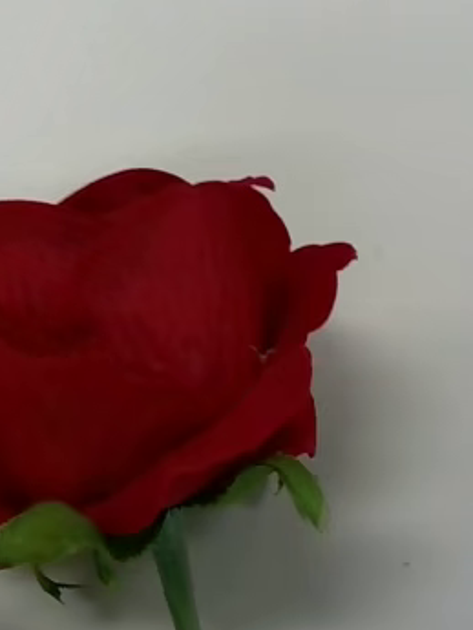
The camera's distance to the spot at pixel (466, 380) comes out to 7 inches.
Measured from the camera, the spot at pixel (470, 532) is 7 inches away.
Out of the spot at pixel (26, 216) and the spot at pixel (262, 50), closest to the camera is the spot at pixel (26, 216).
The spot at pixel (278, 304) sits 5 inches from the camera.
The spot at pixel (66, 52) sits 9 inches from the camera.
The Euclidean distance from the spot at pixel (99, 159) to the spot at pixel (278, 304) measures 4 inches.
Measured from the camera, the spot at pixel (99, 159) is 8 inches away.
